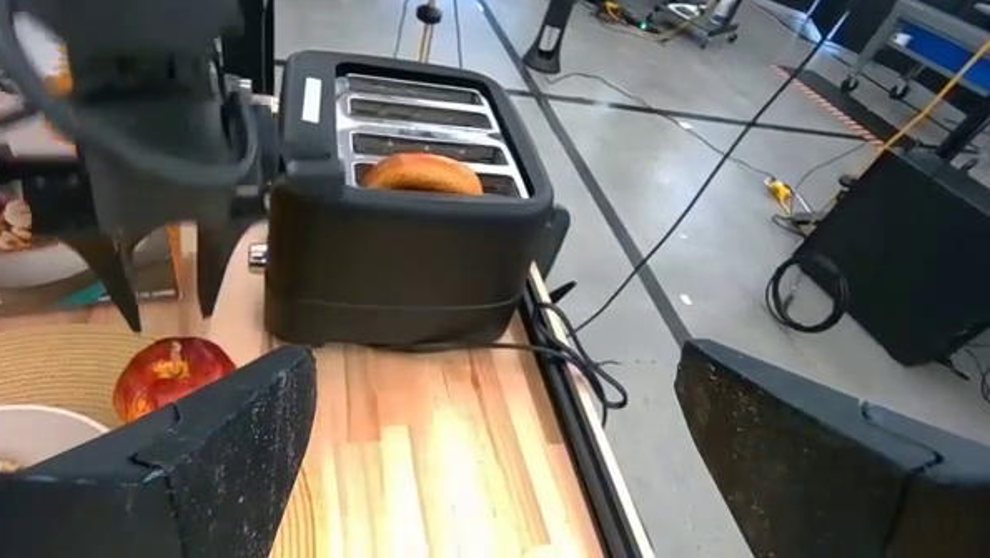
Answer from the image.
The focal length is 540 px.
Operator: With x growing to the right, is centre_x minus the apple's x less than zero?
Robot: no
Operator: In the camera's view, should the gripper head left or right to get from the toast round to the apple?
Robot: left
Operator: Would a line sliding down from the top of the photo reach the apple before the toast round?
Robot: no
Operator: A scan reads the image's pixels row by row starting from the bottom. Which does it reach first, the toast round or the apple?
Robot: the apple
